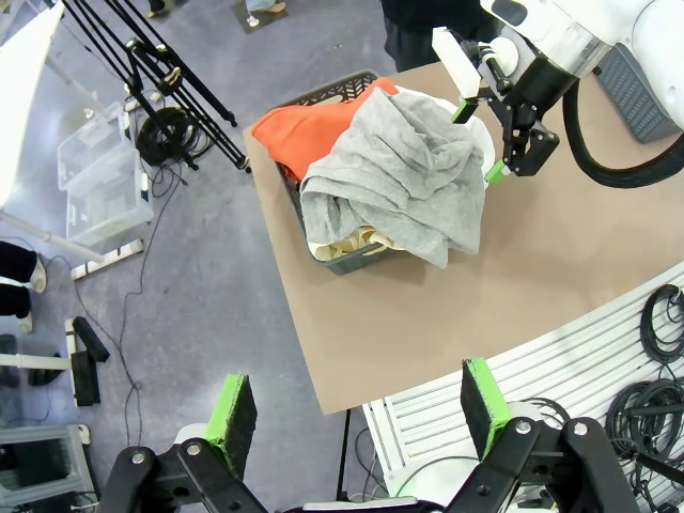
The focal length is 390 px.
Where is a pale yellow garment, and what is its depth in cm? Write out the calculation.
Location: (364, 235)
Endpoints: (310, 249), (386, 237)
Size in the image = √((386 − 310)² + (249 − 237)²) = 77 px
Physical size ≈ 10.7 cm
Distance = focal length × physical size ÷ size in the image = 390 × 10.7 ÷ 77 = 54.2 cm
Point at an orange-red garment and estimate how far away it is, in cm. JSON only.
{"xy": [297, 134], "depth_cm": 54.3}
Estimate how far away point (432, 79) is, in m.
0.749
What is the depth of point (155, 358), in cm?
160.8
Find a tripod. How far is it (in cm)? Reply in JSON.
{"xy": [134, 58], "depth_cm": 103.9}
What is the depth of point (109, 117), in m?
1.919
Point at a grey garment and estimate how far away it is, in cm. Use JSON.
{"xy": [402, 173], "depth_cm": 47.3}
